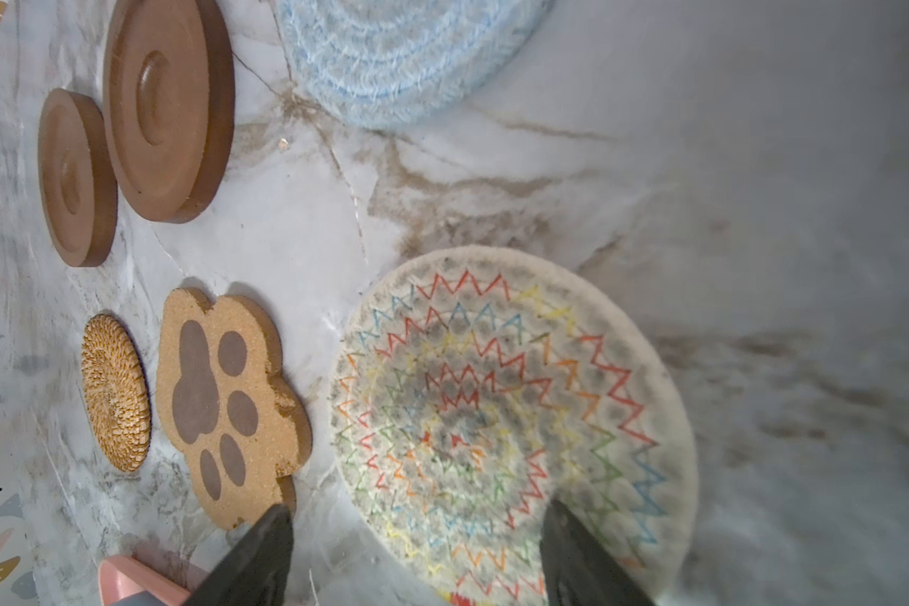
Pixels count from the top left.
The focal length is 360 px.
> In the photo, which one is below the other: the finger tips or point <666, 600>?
Point <666, 600> appears below the finger tips in the photo.
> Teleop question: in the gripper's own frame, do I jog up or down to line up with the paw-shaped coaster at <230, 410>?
To aim directly at the paw-shaped coaster at <230, 410>, the end effector must shift, in its own frame, down.
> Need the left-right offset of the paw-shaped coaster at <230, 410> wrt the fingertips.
The horizontal offset in the image from the tool tip to the paw-shaped coaster at <230, 410> is 90 millimetres left.
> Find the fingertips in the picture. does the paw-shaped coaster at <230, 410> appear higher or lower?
The paw-shaped coaster at <230, 410> is higher in the picture.
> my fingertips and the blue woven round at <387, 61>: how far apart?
Measured at the fingertips, my distance to the blue woven round at <387, 61> is 123 millimetres.
